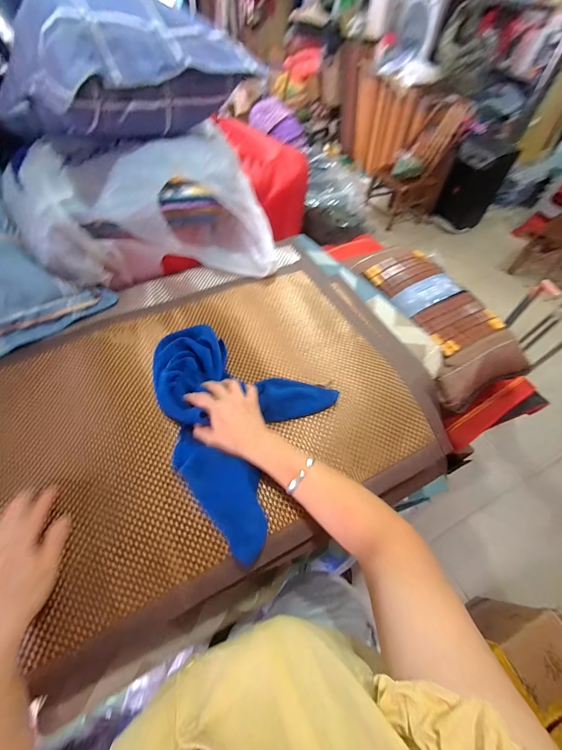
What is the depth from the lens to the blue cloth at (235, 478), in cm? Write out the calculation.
Opposite edges: (329, 388), (239, 565)
Actual size parallel to the image plane: about 30.5 cm
Size in pixels = sqrt((329 - 239)^2 + (565 - 388)^2) = 199 px
Focal length: about 280 px
Depth = focal length * actual size / size in pixels = 280 * 30.5 / 199 = 42.9 cm
